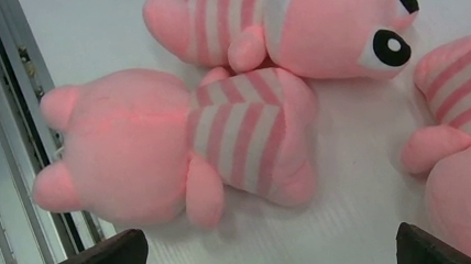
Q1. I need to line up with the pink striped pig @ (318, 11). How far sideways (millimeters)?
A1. right 28

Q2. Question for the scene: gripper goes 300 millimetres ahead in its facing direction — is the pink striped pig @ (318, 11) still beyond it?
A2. no

